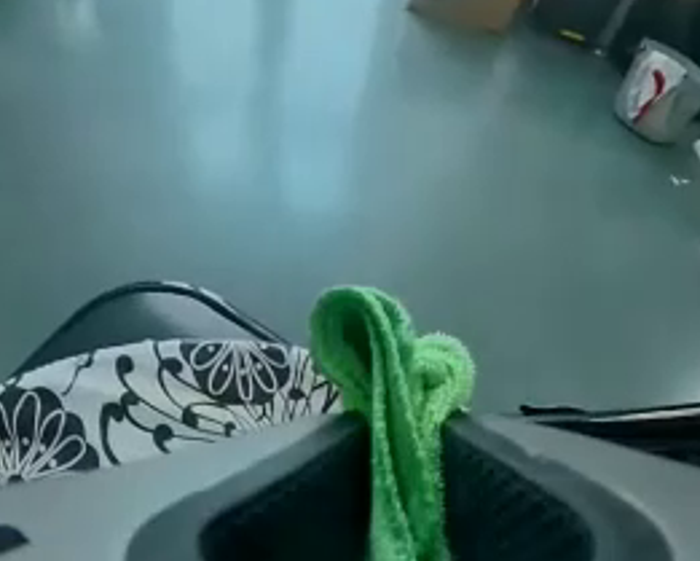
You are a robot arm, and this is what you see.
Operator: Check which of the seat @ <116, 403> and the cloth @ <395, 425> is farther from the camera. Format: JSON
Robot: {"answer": "seat"}
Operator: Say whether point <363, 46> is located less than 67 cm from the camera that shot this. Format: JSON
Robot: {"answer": false}
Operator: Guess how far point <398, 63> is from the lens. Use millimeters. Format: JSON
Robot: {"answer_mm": 1293}
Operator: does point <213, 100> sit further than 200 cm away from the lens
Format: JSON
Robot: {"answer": false}
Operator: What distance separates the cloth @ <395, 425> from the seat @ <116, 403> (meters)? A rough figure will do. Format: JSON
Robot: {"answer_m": 0.15}
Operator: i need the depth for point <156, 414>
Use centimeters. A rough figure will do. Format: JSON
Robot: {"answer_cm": 18}
